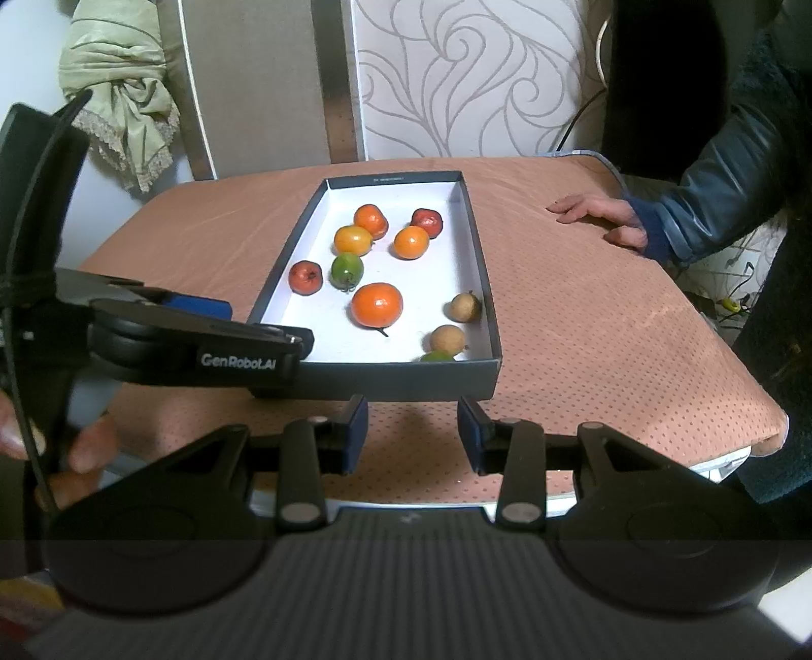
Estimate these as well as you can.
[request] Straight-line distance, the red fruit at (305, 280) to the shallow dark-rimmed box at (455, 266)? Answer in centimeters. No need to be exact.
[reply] I get 14 cm.
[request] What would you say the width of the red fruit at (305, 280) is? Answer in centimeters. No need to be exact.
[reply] Around 3 cm across.
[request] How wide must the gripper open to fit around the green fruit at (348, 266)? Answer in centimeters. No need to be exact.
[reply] Around 3 cm across.
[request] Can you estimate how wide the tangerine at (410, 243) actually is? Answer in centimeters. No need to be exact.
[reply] It's about 3 cm across.
